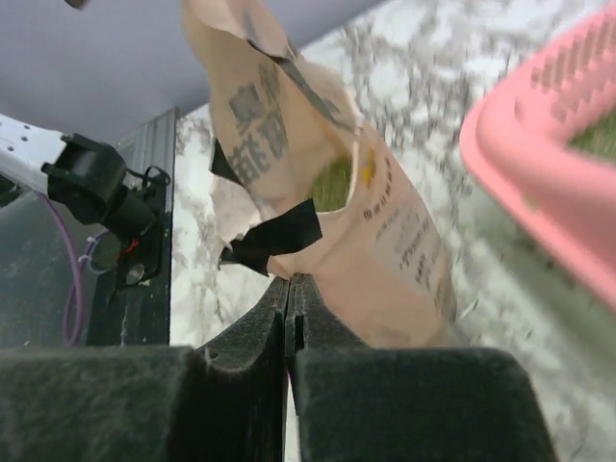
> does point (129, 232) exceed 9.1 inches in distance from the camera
yes
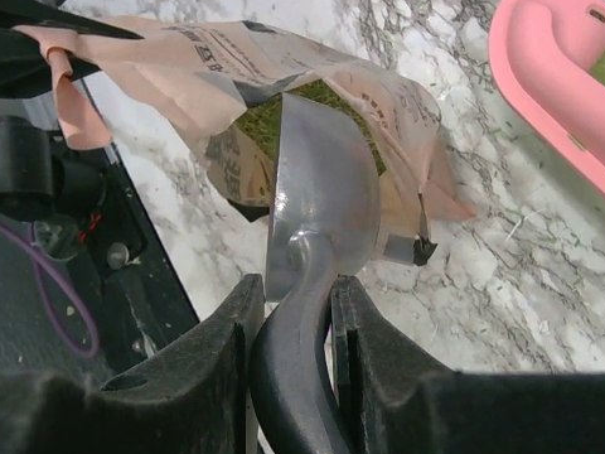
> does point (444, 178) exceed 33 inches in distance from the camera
no
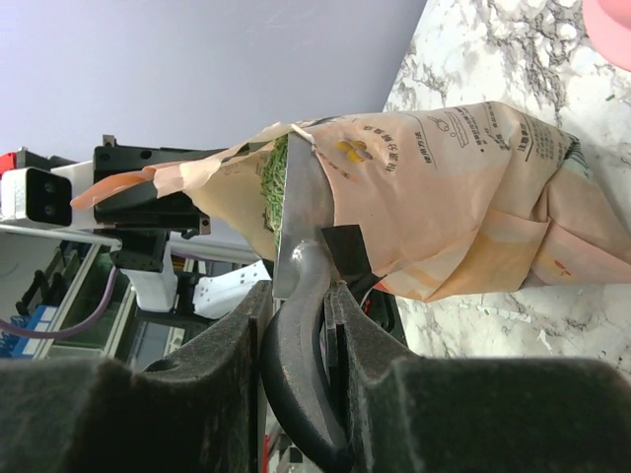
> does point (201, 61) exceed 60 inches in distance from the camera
no
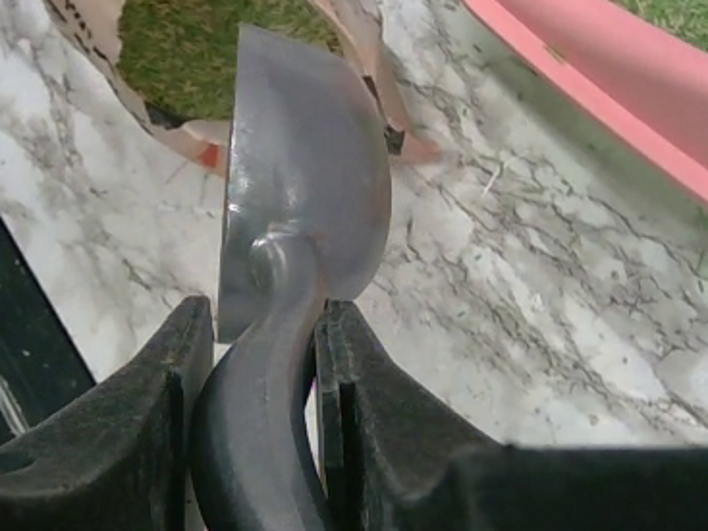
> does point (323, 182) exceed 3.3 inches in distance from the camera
yes
